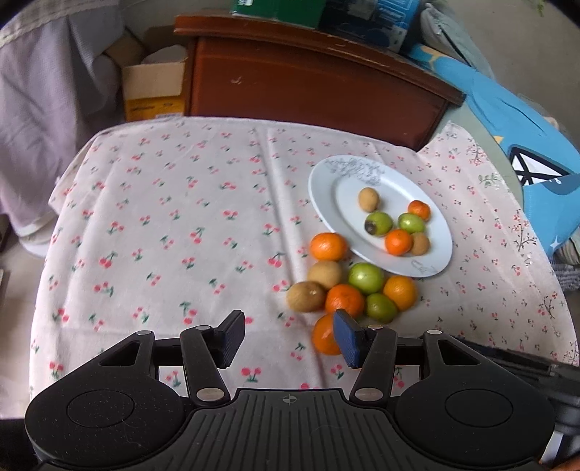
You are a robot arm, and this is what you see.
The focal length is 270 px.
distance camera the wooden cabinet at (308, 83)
13.6in
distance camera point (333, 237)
9.5in
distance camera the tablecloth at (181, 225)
9.5in
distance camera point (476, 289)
11.3in
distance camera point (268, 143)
14.1in
